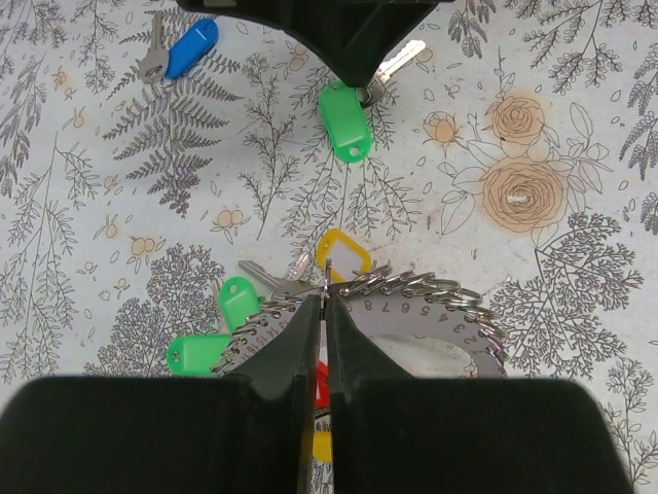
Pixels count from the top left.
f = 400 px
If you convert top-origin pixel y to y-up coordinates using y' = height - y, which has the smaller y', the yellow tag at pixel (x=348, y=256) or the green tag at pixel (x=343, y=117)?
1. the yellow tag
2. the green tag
1
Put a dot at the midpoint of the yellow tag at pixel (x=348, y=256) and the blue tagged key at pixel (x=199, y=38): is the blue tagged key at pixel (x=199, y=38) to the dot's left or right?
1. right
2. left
2
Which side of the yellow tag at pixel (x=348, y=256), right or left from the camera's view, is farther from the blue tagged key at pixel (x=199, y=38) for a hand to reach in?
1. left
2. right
2
